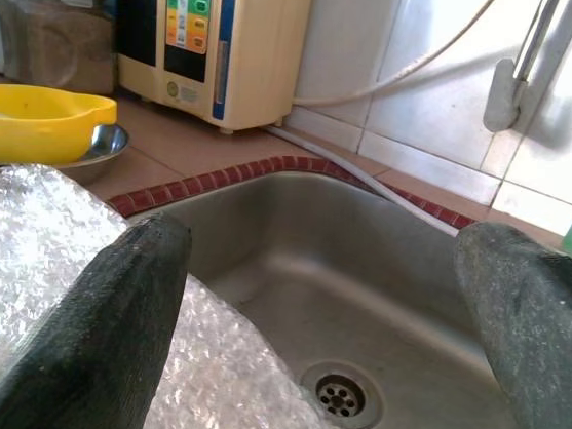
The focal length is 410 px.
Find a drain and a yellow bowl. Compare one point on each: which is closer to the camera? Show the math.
Drain: at (346, 393), depth ≈ 41.9 cm
Yellow bowl: at (47, 126), depth ≈ 31.3 cm
Depths: 31.3 < 41.9
Closer to the camera: yellow bowl
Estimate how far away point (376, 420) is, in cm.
39.3
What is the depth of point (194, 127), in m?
0.535
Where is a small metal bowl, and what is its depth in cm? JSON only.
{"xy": [109, 139], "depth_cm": 37.5}
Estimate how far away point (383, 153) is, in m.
0.557
